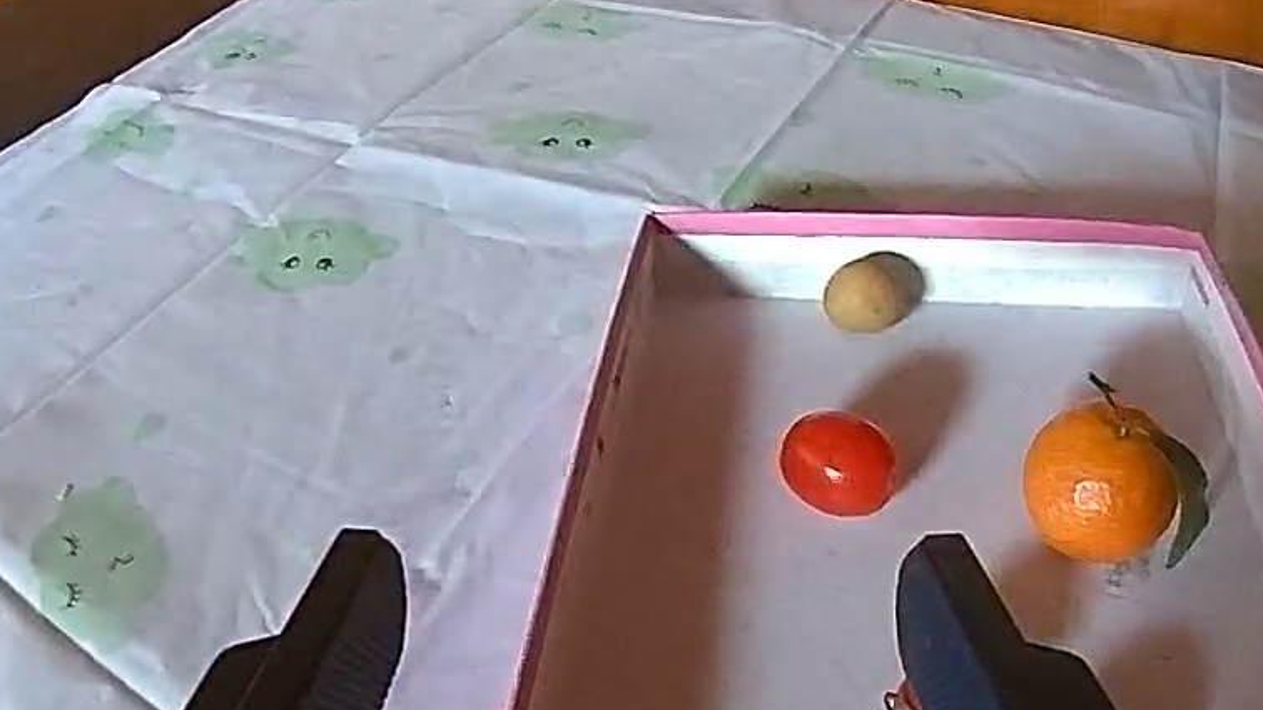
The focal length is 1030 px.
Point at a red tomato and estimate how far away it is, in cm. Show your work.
Pixel: (836, 458)
Endpoints: (783, 445), (894, 482)
Span in pixels = √((894 - 783)² + (482 - 445)²) = 117 px
Real span ≈ 3.0 cm
Depth = focal length × real span / span in pixels = 1030 × 3.0 / 117 = 26.4 cm
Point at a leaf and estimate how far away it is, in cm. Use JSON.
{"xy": [1178, 458], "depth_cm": 22.1}
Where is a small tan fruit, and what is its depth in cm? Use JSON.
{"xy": [872, 293], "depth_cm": 30.5}
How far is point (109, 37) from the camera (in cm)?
59.1
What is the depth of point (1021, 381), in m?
0.293
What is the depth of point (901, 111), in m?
0.427
